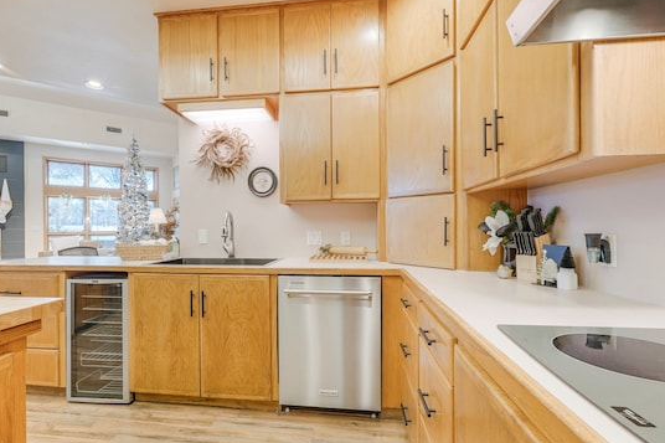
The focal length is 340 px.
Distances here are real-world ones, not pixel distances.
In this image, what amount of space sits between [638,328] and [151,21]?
3286 mm

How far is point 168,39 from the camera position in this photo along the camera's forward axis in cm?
251

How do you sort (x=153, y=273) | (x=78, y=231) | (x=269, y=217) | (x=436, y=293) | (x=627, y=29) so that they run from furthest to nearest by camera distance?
(x=78, y=231) > (x=269, y=217) > (x=153, y=273) > (x=436, y=293) > (x=627, y=29)

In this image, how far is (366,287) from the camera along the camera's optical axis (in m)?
2.05

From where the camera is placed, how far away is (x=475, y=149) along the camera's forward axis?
5.74 ft

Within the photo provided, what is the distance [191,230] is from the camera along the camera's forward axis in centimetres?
283

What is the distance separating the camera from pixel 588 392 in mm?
530

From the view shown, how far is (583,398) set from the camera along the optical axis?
1.70 ft

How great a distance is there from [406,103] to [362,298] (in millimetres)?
1275

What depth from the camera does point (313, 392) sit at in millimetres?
2067

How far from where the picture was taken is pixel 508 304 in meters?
1.14

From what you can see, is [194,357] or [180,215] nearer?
[194,357]

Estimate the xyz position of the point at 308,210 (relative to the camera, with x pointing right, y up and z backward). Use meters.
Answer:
(-0.21, 0.09, -2.77)

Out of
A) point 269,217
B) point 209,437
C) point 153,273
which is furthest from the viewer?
point 269,217

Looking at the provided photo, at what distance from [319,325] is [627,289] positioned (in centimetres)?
143

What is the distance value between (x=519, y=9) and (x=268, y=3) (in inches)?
81.2

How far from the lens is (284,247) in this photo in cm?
278

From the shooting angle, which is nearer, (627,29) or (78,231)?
(627,29)

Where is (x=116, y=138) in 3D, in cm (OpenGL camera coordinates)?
(-458, 175, -692)

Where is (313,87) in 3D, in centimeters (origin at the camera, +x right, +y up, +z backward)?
(-15, 94, -243)

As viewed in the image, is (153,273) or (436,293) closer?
(436,293)

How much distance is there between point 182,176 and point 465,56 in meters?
2.25

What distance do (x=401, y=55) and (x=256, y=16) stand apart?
1091 mm
